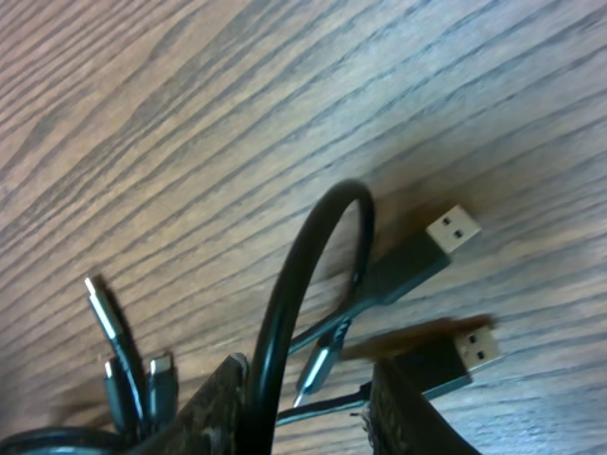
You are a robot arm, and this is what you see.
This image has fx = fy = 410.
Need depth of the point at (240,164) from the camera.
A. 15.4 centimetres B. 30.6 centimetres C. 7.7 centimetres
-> A.
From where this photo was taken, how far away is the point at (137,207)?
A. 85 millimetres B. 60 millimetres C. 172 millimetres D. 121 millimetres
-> C.
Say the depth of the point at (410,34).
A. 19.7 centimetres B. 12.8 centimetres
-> B.
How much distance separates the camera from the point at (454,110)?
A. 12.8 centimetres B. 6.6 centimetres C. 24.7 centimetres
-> A.
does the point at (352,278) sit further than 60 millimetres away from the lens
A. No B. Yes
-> B.
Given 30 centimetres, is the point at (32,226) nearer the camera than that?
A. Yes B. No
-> A.
